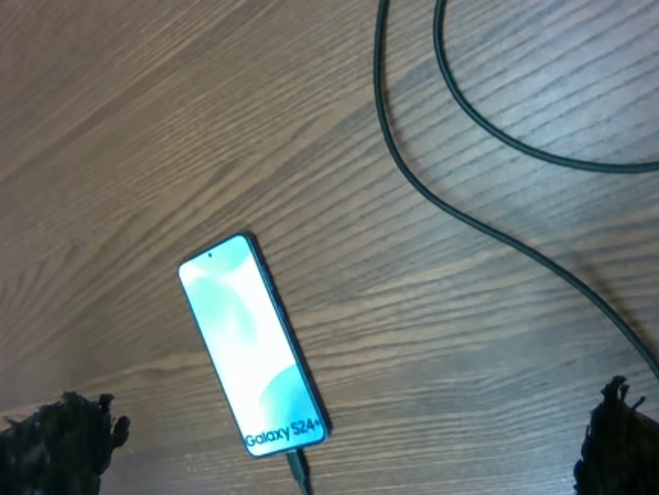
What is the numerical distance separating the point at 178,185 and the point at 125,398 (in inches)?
7.82

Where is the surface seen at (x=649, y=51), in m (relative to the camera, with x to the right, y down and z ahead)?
(0.164, -0.101, 0.243)

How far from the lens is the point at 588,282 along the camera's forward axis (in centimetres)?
26.8

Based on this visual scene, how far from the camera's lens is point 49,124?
1.470 feet

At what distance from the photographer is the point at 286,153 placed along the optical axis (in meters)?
0.343

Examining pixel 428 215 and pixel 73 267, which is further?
pixel 73 267

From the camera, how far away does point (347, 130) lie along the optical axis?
0.321 meters

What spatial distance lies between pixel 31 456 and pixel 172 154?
1.118 feet

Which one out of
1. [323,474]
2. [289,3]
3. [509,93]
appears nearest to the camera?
[509,93]

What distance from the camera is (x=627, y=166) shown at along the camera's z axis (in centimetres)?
25.1

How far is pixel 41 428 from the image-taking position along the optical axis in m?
0.077

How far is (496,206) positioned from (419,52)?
10.4 cm

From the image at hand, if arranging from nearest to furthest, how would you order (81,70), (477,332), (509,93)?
1. (509,93)
2. (477,332)
3. (81,70)

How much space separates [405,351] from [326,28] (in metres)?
0.216

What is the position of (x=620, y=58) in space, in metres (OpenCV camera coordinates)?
(0.152, -0.099, 0.249)

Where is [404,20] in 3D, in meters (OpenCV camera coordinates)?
(0.046, -0.138, 0.297)

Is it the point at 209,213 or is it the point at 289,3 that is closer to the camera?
the point at 289,3

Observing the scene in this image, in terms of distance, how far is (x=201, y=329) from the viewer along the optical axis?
15.17 inches

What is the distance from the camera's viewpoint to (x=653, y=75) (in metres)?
0.243

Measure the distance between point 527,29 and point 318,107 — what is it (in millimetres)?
135

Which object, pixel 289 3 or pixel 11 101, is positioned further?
pixel 11 101

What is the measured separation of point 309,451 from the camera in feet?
1.188

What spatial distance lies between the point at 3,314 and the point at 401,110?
450 millimetres
